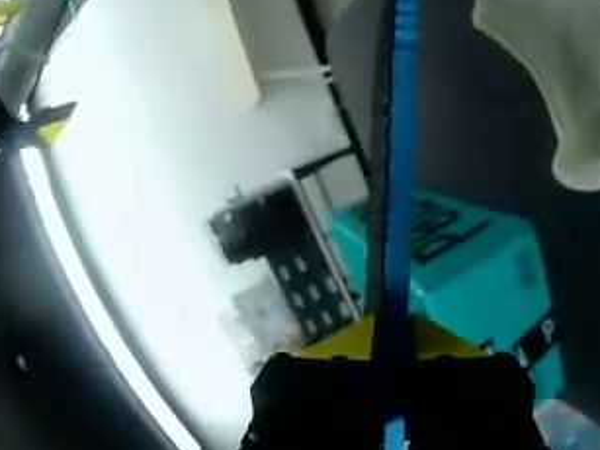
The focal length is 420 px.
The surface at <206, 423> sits 3.44 m from the camera.
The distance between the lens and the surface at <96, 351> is 2.67 m.
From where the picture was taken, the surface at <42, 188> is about 2.59 m away.
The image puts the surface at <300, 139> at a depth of 3.12 m.
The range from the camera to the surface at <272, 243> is 2.86 m.
